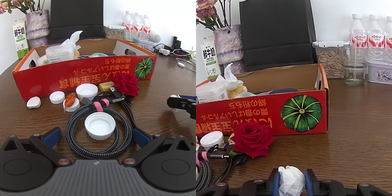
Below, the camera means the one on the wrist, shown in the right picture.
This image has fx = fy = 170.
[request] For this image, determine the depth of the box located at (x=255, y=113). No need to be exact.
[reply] 26 cm
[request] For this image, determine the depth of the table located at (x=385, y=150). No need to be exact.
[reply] 21 cm
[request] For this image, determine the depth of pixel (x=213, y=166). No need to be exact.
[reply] 21 cm
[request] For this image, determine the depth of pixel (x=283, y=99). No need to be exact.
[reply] 25 cm
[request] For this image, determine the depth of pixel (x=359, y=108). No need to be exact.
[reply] 34 cm
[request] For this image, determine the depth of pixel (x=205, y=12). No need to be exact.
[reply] 52 cm
